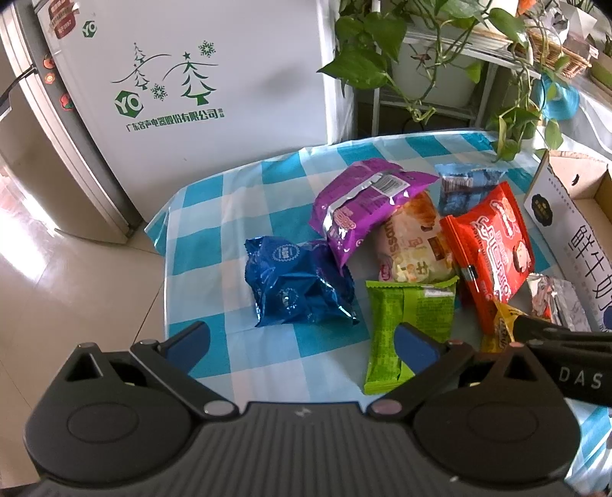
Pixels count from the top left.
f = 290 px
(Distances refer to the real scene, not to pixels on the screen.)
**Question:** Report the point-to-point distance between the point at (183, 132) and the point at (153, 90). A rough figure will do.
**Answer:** Roughly 9 cm

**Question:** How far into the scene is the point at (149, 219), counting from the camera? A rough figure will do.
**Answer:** Roughly 68 cm

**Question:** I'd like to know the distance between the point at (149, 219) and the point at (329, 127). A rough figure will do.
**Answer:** Roughly 55 cm

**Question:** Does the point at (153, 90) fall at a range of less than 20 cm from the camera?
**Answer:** No

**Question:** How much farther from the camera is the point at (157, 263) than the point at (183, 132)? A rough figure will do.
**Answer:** Roughly 24 cm

